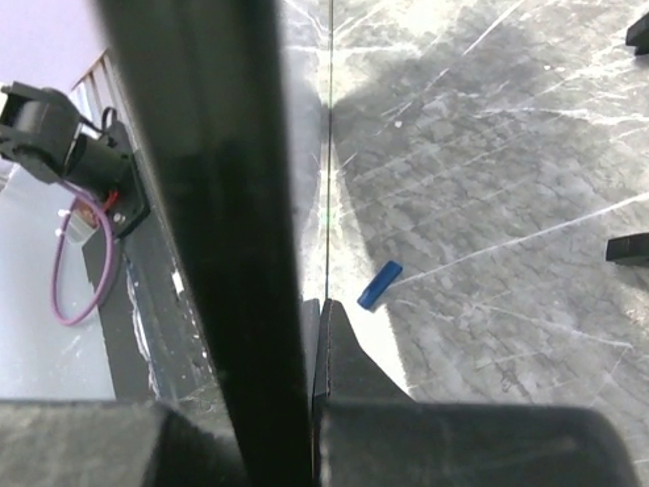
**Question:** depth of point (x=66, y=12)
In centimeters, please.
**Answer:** 78.0 centimeters

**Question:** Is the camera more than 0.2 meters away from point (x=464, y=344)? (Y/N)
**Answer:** Y

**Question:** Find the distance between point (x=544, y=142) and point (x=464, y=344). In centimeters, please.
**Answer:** 15.0 centimeters

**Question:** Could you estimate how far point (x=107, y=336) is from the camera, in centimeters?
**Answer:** 55.1 centimeters

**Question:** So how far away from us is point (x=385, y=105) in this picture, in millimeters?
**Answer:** 453 millimeters

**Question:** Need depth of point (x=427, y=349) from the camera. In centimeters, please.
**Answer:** 34.9 centimeters

